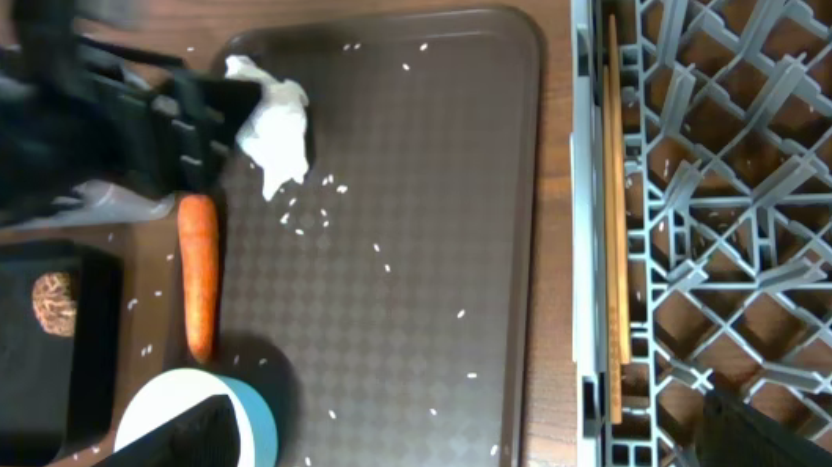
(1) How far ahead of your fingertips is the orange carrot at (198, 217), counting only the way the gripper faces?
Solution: 314 mm
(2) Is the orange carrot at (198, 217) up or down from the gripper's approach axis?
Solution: down
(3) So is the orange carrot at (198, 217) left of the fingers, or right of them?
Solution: left
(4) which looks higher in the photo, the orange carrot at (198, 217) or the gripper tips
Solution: the orange carrot at (198, 217)
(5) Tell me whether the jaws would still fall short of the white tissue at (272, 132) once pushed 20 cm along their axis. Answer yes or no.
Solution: yes
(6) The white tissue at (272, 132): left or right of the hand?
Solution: left
